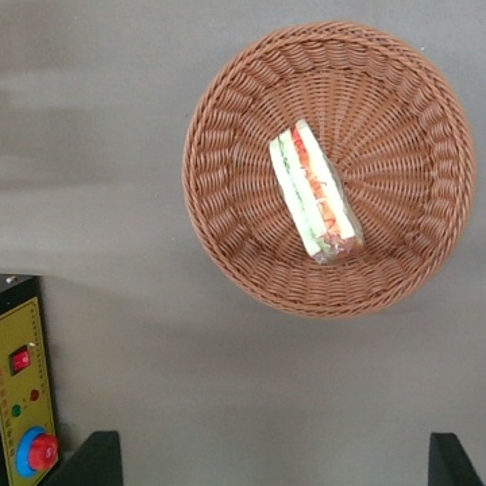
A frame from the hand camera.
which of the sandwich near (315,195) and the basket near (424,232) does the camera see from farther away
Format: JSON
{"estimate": "basket"}

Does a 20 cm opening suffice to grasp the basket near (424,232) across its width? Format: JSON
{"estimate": false}

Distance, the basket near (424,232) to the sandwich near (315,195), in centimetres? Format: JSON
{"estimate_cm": 14.1}

